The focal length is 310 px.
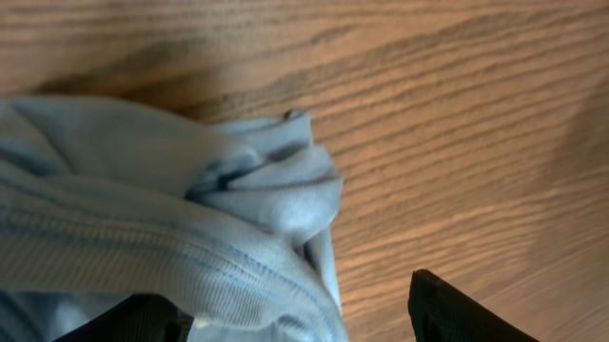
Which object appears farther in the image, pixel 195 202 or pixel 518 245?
pixel 518 245

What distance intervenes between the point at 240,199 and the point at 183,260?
0.033 meters

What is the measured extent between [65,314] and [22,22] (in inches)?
4.20

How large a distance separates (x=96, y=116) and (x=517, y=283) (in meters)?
0.309

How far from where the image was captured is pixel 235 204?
0.131 metres

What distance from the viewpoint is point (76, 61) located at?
10.8cm

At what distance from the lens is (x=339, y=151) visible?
0.156m

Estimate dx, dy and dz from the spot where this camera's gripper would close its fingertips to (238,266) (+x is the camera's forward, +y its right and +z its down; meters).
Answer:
(0.026, -0.025, 0.003)

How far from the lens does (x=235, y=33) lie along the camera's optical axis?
12.4cm

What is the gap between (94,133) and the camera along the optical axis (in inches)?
4.46

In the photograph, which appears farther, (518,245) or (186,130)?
(518,245)

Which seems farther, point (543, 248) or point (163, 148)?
point (543, 248)

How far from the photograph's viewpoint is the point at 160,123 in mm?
120

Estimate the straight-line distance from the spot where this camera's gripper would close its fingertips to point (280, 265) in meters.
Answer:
0.038

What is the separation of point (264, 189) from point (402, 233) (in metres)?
0.098

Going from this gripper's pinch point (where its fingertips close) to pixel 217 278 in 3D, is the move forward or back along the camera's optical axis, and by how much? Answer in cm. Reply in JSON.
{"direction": "forward", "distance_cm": 2.3}

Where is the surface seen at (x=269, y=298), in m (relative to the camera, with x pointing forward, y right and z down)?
(0.131, -0.015, 0.054)

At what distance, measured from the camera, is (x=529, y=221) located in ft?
0.766

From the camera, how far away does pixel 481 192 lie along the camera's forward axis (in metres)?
0.204

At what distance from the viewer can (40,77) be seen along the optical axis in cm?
10.6

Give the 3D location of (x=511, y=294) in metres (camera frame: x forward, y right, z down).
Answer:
(0.253, 0.171, 0.101)

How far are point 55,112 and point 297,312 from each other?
0.412ft

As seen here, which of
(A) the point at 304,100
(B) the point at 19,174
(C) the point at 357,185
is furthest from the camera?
(C) the point at 357,185

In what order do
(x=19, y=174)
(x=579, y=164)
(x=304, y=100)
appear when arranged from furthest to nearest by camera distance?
1. (x=579, y=164)
2. (x=304, y=100)
3. (x=19, y=174)

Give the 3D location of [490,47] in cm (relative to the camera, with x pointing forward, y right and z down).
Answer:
(17.2, 10.4, -7.0)

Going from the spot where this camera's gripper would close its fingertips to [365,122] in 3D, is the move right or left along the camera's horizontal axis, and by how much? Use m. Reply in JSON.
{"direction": "right", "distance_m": 0.032}

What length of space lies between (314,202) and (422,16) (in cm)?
10.6
